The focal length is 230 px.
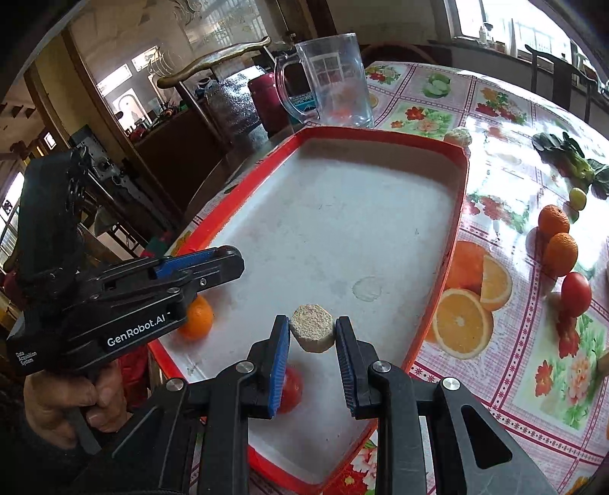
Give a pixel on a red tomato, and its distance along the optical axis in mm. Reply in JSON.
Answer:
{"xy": [290, 389], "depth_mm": 111}

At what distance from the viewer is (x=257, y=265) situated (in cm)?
18.5

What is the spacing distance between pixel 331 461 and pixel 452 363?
88 mm

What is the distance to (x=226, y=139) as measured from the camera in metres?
0.58

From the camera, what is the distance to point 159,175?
0.87m

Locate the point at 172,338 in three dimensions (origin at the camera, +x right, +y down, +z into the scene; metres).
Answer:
(-0.115, 0.065, 0.164)

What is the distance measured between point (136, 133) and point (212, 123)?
0.63m

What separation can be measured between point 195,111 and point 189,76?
116 mm

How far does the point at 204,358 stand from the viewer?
0.15m

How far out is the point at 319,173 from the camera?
0.23m

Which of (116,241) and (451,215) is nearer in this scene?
(451,215)

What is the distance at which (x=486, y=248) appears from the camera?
0.457 feet

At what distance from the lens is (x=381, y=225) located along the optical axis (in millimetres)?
175

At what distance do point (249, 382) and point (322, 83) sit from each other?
0.30 metres

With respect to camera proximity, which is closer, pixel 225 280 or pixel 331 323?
pixel 331 323

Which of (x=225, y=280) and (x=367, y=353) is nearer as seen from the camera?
(x=367, y=353)

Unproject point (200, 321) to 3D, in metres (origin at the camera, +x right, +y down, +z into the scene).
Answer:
(-0.077, 0.042, 0.148)

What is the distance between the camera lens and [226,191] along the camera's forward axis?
0.23 meters

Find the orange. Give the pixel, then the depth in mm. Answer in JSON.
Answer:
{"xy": [197, 318], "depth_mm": 147}
